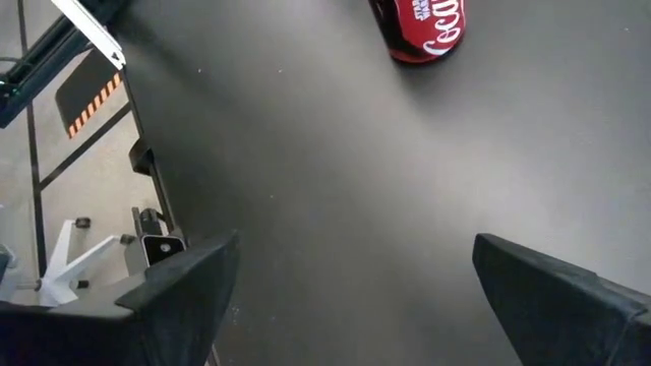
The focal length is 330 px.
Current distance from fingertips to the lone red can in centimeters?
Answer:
18.7 centimeters
